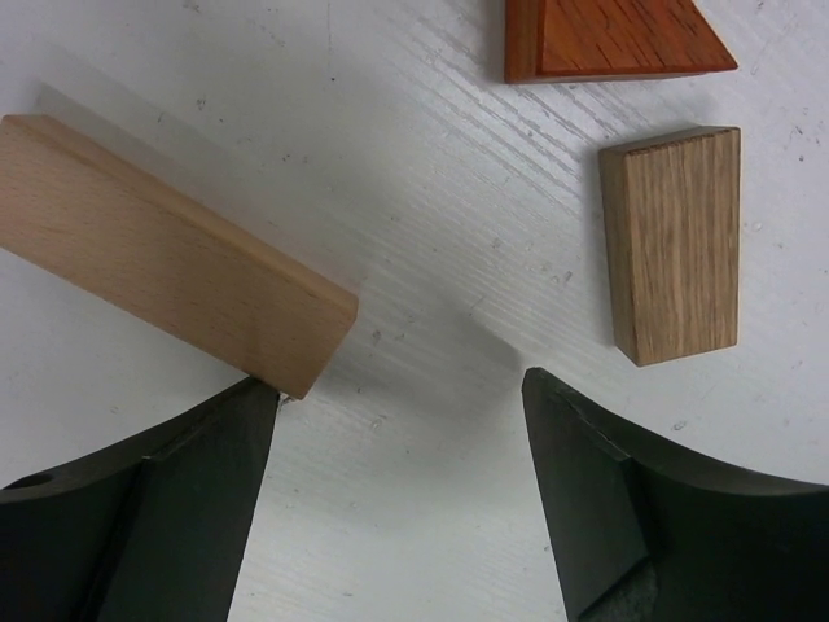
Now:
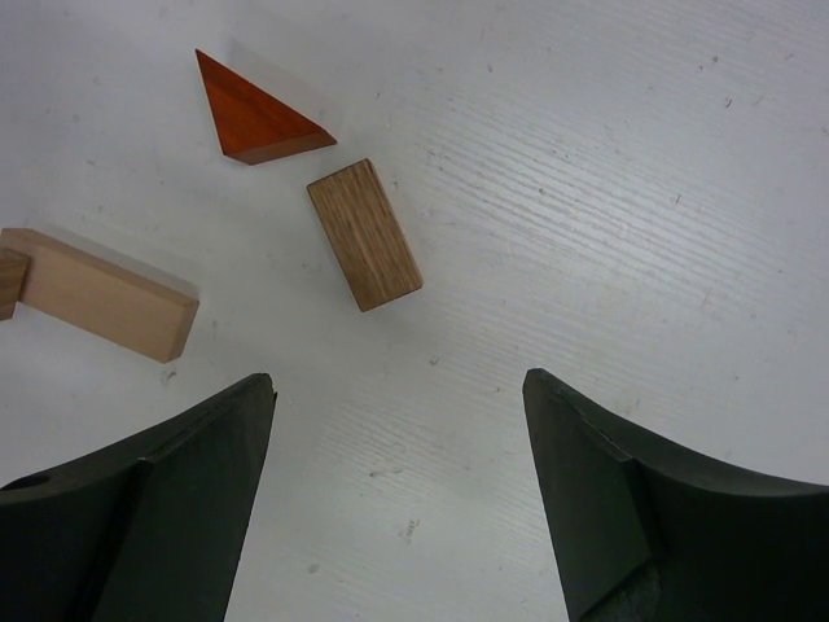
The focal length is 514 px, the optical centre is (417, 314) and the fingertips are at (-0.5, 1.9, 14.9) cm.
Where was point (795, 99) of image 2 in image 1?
out of view
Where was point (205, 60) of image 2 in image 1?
out of view
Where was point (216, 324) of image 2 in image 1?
[379, 336]
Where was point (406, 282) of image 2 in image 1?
[718, 336]
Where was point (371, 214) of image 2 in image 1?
[710, 225]
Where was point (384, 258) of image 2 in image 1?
[701, 296]
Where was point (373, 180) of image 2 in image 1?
[735, 169]
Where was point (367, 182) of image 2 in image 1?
[725, 169]
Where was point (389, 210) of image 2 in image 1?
[737, 223]
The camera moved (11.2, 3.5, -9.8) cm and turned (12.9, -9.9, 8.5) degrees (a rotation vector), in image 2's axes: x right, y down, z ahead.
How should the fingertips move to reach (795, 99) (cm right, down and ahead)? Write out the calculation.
In image 1: out of view, so can't triangulate
Estimated depth ≈ 21.3 cm
Right of the camera ≈ 15.9 cm
Down from the camera ≈ -9.1 cm
Offset = (right, down, depth) − fingertips = (15.9, -9.1, 21.3) − (-0.5, 1.9, 14.9) = (16.4, -11.0, 6.4) cm
Would closing now pinch that exact spot? no
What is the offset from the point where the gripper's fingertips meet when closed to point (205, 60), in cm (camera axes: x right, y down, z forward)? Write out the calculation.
In image 1: out of view, so can't triangulate
Estimated depth ≈ 19.6 cm
Right of the camera ≈ -8.2 cm
Down from the camera ≈ -9.8 cm
Offset = (right, down, depth) − fingertips = (-8.2, -9.8, 19.6) − (-0.5, 1.9, 14.9) = (-7.7, -11.7, 4.7) cm
Would closing now pinch that exact spot? no
